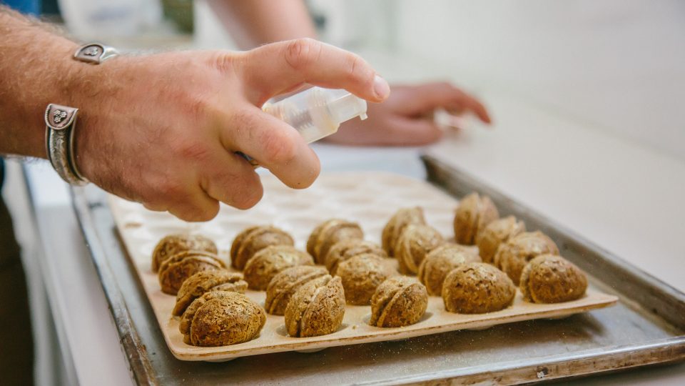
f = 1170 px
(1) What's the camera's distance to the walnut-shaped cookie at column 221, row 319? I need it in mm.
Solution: 525 mm
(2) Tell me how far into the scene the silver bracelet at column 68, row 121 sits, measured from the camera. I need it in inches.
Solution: 22.0 in
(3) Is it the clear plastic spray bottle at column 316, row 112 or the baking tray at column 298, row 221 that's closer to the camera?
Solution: The clear plastic spray bottle
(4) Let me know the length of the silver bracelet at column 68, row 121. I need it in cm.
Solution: 6.6 cm
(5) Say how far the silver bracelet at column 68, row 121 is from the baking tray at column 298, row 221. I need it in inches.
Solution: 7.6 in
